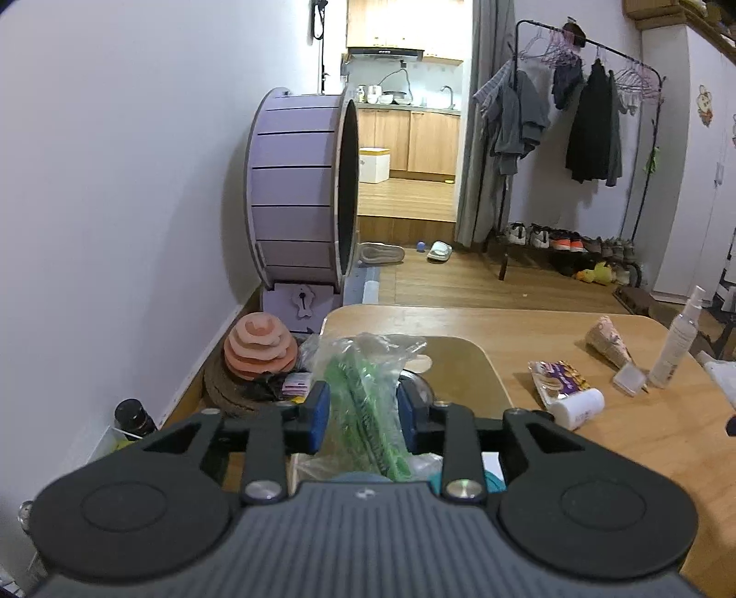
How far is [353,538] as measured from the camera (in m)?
0.049

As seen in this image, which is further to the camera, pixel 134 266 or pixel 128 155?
pixel 134 266

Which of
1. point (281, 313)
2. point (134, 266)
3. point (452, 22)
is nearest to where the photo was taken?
point (134, 266)

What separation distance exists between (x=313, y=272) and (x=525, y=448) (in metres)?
1.066

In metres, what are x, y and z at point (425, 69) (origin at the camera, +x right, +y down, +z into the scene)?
(0.686, -2.701, 3.146)

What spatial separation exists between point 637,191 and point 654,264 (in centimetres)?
51.6

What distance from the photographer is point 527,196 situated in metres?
1.869

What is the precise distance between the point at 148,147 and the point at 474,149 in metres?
1.658

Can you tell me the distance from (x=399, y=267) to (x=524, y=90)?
119.3cm

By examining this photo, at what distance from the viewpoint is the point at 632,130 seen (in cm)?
152.3

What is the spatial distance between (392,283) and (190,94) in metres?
1.234

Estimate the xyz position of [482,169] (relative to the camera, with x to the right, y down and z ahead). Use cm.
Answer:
(67.4, -79.4, 176.1)

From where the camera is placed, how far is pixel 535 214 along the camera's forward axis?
1.913 metres

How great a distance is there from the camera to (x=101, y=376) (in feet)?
1.797

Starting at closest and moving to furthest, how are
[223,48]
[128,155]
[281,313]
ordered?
[128,155] → [223,48] → [281,313]

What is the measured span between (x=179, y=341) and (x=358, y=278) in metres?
0.982

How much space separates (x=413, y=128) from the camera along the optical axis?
3.101 meters

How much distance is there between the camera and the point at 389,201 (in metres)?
2.471

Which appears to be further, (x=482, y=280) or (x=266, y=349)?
(x=482, y=280)

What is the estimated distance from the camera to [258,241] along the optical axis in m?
1.028

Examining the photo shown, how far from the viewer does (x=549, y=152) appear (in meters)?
1.719

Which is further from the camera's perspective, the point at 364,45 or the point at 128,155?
the point at 364,45

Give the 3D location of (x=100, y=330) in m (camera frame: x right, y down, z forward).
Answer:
(-0.537, 0.045, 0.545)
